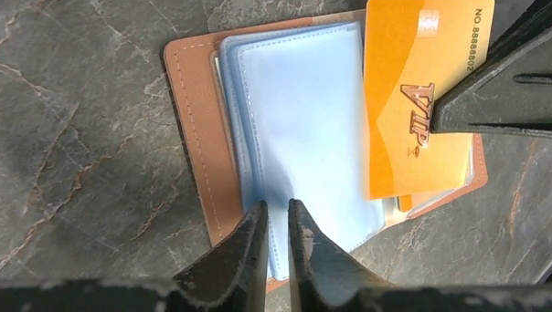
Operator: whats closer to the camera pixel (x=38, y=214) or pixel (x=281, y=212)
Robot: The nearer one is pixel (x=38, y=214).
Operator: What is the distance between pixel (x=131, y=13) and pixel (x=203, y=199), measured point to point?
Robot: Close to 7 centimeters.
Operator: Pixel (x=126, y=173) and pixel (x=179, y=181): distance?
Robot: Around 2 centimeters.
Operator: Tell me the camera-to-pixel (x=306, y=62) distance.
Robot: 15 centimeters.
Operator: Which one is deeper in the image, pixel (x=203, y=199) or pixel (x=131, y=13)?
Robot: Pixel (x=203, y=199), it's more distant.
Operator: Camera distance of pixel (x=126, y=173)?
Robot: About 13 centimeters from the camera.
